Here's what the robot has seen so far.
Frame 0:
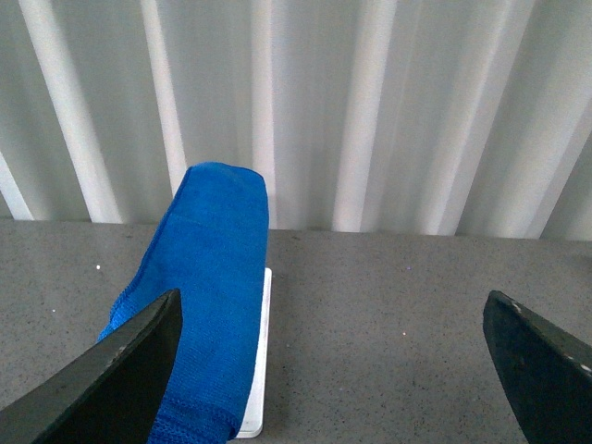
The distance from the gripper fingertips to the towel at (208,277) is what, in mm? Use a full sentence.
Measured from the fingertips, the towel at (208,277) is 233 millimeters away.
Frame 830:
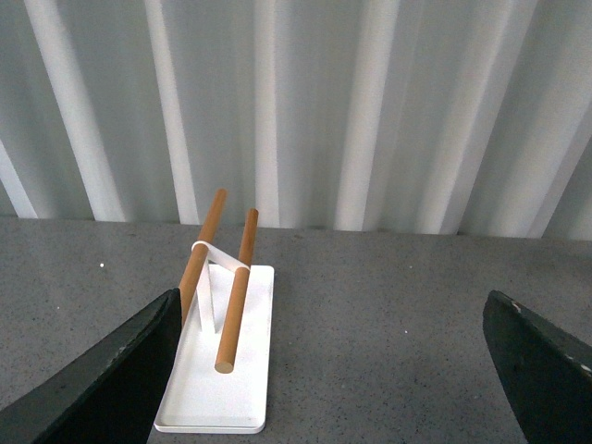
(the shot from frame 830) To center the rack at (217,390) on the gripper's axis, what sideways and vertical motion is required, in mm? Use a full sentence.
For the TCP to aim directly at the rack at (217,390), the required in-plane correction is 92 millimeters to the left and 276 millimeters down.
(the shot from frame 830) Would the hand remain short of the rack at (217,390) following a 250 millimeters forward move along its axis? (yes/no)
no
